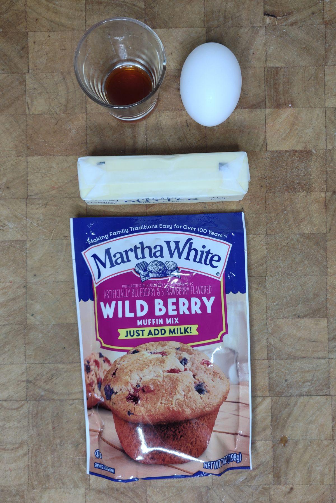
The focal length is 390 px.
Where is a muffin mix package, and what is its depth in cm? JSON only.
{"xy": [163, 343], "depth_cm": 29.2}
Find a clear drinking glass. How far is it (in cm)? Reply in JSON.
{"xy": [116, 55], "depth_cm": 27.8}
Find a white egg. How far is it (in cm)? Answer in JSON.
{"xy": [210, 83], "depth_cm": 25.4}
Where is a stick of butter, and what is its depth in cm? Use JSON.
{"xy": [163, 179], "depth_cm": 27.4}
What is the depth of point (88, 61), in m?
0.273
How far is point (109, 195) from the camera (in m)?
0.276
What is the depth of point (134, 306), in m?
0.296
